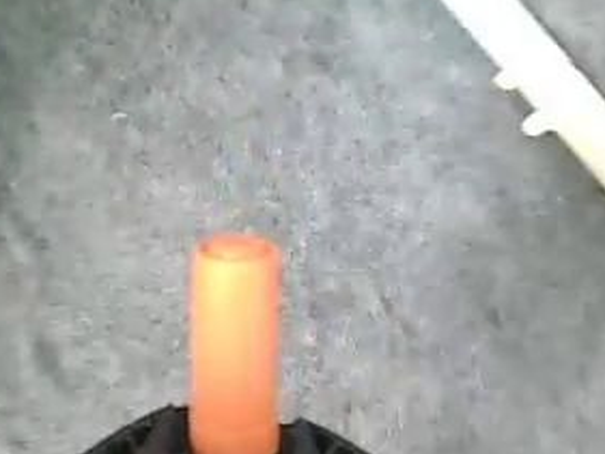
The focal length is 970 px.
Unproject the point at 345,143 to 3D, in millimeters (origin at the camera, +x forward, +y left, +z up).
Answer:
(225, -10, 19)

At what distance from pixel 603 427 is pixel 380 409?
5.6 centimetres

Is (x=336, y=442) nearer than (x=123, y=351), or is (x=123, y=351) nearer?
(x=336, y=442)

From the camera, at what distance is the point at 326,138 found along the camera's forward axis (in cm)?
22.5

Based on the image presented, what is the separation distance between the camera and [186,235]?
22.4 centimetres

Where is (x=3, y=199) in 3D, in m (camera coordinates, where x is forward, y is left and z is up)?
(0.220, 0.068, 0.006)

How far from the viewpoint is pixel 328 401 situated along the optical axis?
0.231m

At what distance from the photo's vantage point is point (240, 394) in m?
0.121

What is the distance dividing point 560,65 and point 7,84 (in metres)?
0.123

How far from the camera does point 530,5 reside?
226mm

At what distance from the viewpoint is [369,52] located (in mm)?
224

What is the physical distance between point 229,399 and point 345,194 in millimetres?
111

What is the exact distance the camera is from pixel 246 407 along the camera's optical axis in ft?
0.399

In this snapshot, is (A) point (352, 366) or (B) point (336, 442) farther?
(A) point (352, 366)

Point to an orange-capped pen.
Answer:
(233,341)

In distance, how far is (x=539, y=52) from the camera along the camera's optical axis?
0.720 feet

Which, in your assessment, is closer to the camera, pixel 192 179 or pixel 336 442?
pixel 336 442

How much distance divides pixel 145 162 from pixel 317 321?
5.4 centimetres
